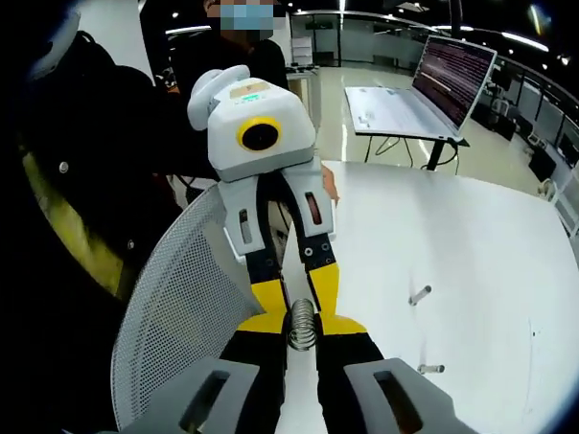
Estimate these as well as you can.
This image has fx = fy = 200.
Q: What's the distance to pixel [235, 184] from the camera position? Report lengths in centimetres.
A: Roughly 15.7 cm.
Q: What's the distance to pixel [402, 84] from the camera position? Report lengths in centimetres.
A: Roughly 350.4 cm.
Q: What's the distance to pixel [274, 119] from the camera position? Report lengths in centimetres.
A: Roughly 10.8 cm.
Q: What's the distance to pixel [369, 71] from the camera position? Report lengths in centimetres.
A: Roughly 400.1 cm.
